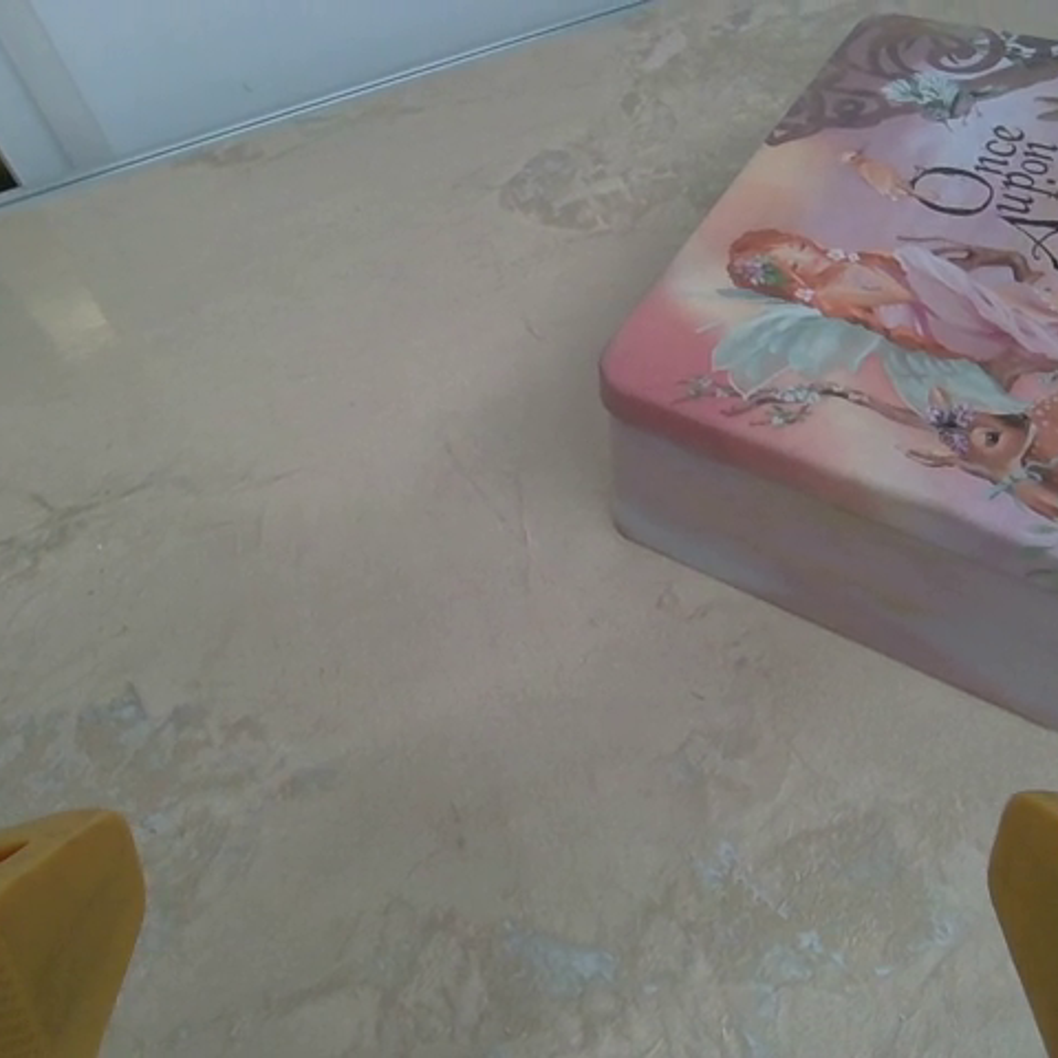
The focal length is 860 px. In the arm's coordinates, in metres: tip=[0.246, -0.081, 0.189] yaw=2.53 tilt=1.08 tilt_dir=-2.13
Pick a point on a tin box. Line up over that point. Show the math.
Tin box: pixel (935, 355)
Going straight down, the gripper lands at: (609, 1021)
Offset right in the picture ≈ 0.104 m
Offset up in the picture ≈ 0.162 m
Picture right, in the arm's axes = (cos(yaw), sin(yaw)) = (cos(2.53), sin(2.53)) = (-0.819, 0.574)
Picture up, in the arm's axes = (-sin(yaw), cos(yaw)) = (-0.574, -0.819)
Move = offset right · picture right + offset up · picture up = 0.104 · (-0.819, 0.574) + 0.162 · (-0.574, -0.819) = (-0.178, -0.073) m
New position = tip + move = (0.246, -0.081) + (-0.178, -0.073) = (0.068, -0.154) m
Length of the move = √((-0.178)² + (-0.073)²) = 0.192 m
Already lined up (within 0.02 m)? 0.192 ≥ 0.02, so no
